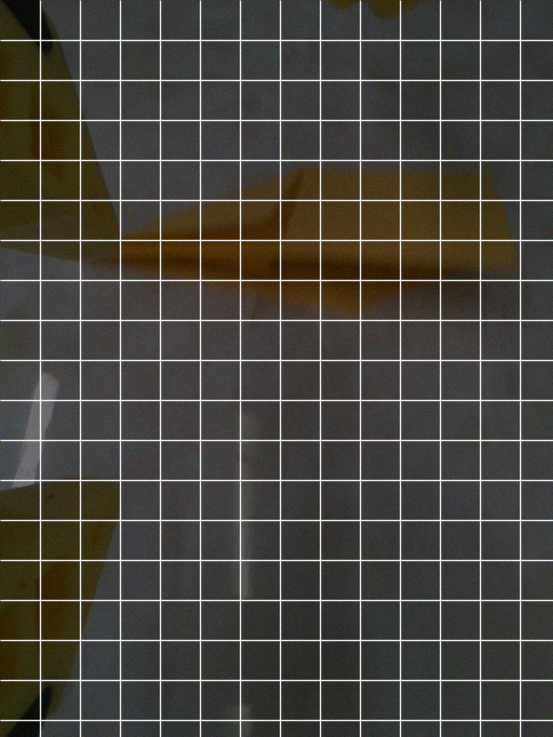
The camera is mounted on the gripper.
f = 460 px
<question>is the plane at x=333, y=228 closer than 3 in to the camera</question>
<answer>nope</answer>
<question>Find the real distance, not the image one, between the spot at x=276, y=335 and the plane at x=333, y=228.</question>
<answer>2.2 in</answer>
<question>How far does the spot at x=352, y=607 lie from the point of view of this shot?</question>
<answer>5.8 in</answer>
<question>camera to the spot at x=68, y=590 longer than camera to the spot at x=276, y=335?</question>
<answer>nope</answer>
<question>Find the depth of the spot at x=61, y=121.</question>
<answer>2.7 in</answer>
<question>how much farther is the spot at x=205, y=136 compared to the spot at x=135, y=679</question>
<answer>5.0 in</answer>
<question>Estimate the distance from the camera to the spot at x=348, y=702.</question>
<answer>5.3 in</answer>
